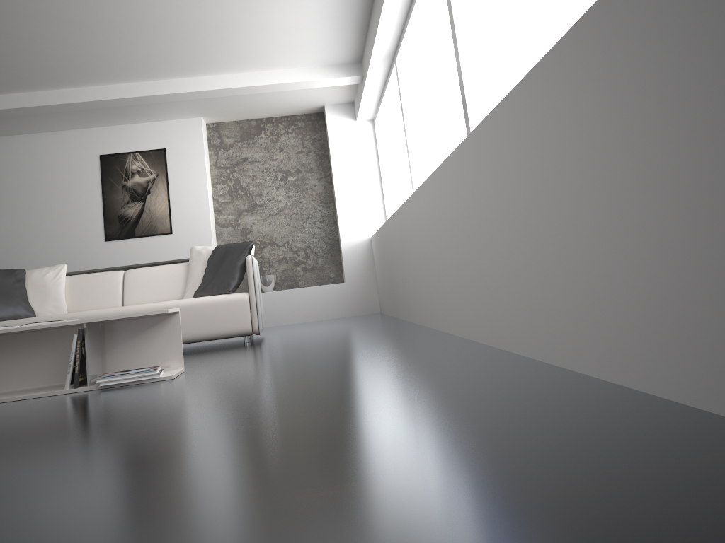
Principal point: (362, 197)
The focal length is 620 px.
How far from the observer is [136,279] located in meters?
5.23

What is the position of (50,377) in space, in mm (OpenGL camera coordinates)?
(-1514, -877, -3027)

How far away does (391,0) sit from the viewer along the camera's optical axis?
4.38 m

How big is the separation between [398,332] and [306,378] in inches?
65.9

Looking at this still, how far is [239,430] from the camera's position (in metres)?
1.50

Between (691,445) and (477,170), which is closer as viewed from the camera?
(691,445)

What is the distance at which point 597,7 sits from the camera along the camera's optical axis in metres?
1.39

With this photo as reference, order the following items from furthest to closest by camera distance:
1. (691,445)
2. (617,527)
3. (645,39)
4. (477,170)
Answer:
(477,170) > (645,39) > (691,445) > (617,527)

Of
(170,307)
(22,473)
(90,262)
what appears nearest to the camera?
(22,473)

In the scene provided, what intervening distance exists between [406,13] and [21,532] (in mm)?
4211

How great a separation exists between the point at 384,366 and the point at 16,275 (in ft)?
12.7

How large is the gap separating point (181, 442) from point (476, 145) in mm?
1552

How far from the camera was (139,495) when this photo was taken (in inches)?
41.8

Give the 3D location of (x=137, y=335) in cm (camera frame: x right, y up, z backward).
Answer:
(-112, -69, -310)

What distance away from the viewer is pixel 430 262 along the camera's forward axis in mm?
3732

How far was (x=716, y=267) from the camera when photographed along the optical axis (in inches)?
42.6

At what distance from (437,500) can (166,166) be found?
267 inches

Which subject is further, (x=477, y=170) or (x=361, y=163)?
(x=361, y=163)

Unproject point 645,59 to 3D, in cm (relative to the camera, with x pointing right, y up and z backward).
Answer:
(56, 27, -123)

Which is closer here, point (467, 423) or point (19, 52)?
point (467, 423)

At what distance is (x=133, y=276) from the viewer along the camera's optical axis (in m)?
5.24

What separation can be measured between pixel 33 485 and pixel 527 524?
983 millimetres

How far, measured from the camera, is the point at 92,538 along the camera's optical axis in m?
0.88
